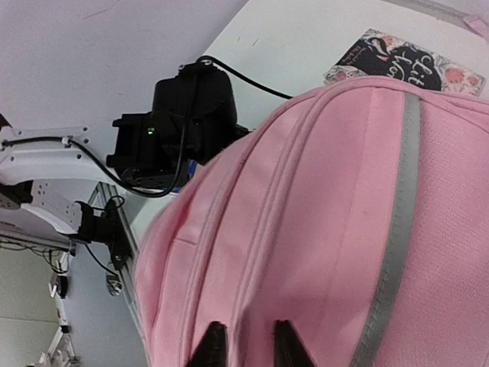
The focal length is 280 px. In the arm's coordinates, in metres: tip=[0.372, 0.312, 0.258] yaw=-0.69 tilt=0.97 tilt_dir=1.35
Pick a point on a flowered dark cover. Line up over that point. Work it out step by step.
Flowered dark cover: pixel (406, 65)
Where the gripper would land: (375, 296)
Gap right in the image ≈ 0.099 m
Gap up in the image ≈ 0.284 m
Image right, in the arm's axes = (cos(yaw), sin(yaw)) = (cos(-0.69), sin(-0.69)) = (0.771, -0.637)
Image up, in the arm's axes = (-sin(yaw), cos(yaw)) = (0.637, 0.771)
Move = gap right × image right + gap up × image up = 0.099 × (0.771, -0.637) + 0.284 × (0.637, 0.771) = (0.257, 0.156) m
New position = tip + move = (0.372, 0.312) + (0.257, 0.156) = (0.629, 0.468) m
Distance to move = √(0.257² + 0.156²) = 0.301 m
Lined up before the move (within 0.02 m)? 0.301 ≥ 0.02, so no
